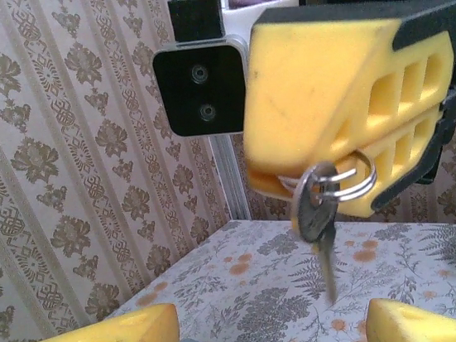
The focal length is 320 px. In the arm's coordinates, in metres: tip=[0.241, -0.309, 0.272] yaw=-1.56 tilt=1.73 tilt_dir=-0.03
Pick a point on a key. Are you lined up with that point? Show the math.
Key: pixel (314, 217)
Spot straight below the gripper: below the picture
Error right in the picture ≈ 0.018 m
Error up in the picture ≈ -0.014 m (measured parallel to the ground, though from here the point appears above the landing spot)
Picture right, in the arm's axes = (cos(yaw), sin(yaw)) = (cos(-1.56), sin(-1.56)) = (0.011, -1.000)
Picture up, in the arm's axes = (-sin(yaw), cos(yaw)) = (1.000, 0.011)
Move = error right · picture right + error up · picture up = 0.018 · (0.011, -1.000) + (-0.014) · (1.000, 0.011) = (-0.014, -0.018) m
Goal = tip + move = (0.241, -0.309) + (-0.014, -0.018) = (0.227, -0.327) m
Distance to move = √((-0.014)² + (-0.018)²) = 0.023 m
Lined up (within 0.02 m)? 0.023 ≥ 0.02, so no
